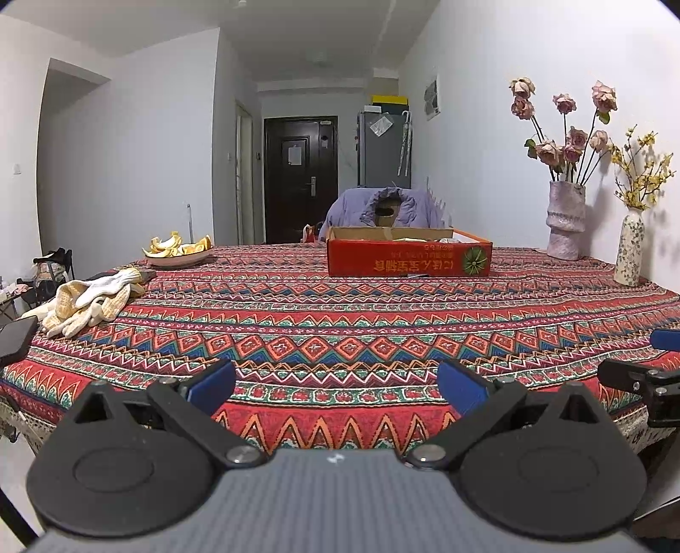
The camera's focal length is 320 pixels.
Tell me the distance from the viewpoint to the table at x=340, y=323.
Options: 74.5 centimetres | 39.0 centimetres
39.0 centimetres
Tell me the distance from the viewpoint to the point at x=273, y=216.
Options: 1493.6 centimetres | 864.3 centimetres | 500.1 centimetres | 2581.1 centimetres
500.1 centimetres
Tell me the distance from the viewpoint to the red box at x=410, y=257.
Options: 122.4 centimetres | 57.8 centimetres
57.8 centimetres
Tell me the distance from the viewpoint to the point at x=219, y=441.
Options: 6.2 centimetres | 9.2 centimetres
6.2 centimetres
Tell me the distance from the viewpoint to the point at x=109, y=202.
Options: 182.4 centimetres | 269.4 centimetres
269.4 centimetres
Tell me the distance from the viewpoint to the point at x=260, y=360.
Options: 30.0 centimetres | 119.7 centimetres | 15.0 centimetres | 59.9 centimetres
30.0 centimetres
